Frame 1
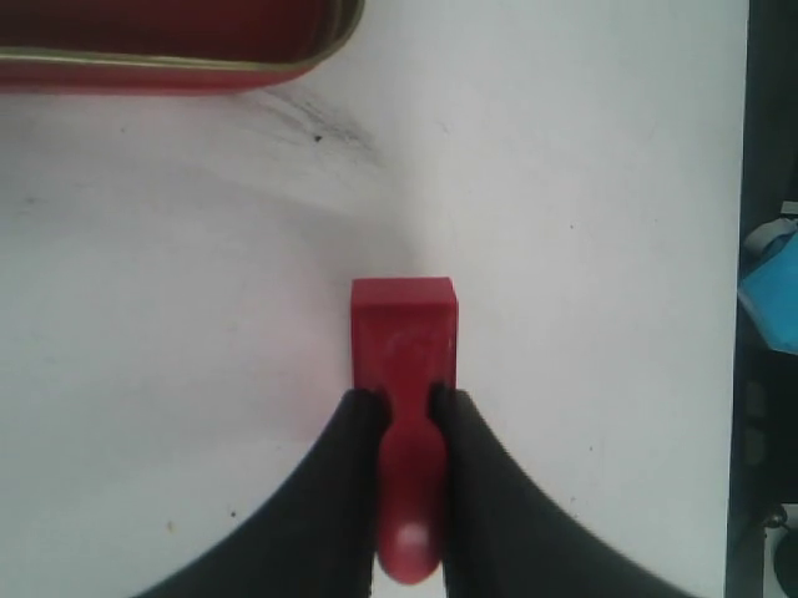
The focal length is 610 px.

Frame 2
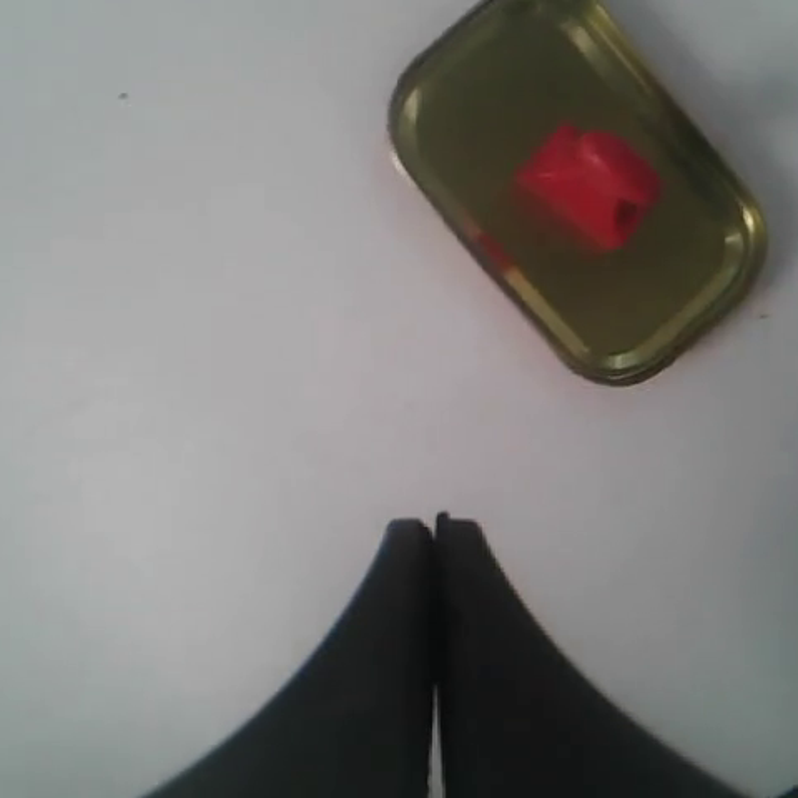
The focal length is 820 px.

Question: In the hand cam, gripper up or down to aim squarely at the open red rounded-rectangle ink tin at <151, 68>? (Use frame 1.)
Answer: Up.

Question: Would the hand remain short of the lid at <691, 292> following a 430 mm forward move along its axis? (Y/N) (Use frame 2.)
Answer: N.

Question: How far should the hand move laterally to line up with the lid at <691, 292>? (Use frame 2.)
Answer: 94 mm right.

